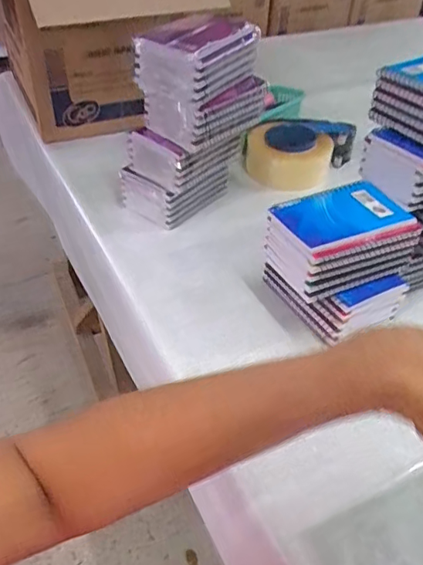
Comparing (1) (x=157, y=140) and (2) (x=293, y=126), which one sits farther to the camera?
(2) (x=293, y=126)

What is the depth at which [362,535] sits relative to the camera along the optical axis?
0.394 meters

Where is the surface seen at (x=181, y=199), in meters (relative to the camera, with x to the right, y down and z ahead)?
(-0.038, -0.105, 0.653)

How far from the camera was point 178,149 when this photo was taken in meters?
0.600

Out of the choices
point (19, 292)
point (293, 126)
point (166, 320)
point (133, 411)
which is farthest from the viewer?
point (19, 292)

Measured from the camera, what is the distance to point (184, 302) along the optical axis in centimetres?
58.2

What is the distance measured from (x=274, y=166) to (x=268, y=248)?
208 millimetres

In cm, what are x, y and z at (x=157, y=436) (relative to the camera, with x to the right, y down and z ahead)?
(-2.8, 7.9, 26.4)

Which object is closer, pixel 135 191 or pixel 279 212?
pixel 279 212

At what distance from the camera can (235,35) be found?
1.847 feet

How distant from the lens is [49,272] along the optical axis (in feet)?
5.200

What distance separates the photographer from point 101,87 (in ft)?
2.589

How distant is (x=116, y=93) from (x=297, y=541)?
0.677 m

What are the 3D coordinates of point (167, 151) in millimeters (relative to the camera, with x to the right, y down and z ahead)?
(-51, -153, 606)

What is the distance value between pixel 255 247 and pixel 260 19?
0.863 metres

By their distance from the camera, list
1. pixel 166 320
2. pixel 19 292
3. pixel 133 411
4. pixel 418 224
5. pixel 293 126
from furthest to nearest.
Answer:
pixel 19 292
pixel 293 126
pixel 166 320
pixel 418 224
pixel 133 411

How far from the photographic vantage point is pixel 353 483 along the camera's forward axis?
1.395ft

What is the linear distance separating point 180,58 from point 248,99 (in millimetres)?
114

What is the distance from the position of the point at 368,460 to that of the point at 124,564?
0.855 m

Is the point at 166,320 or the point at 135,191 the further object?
the point at 135,191

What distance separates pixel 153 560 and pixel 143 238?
78.4 cm

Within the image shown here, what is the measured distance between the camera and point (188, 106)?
1.845ft

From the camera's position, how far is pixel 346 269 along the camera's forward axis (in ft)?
1.645
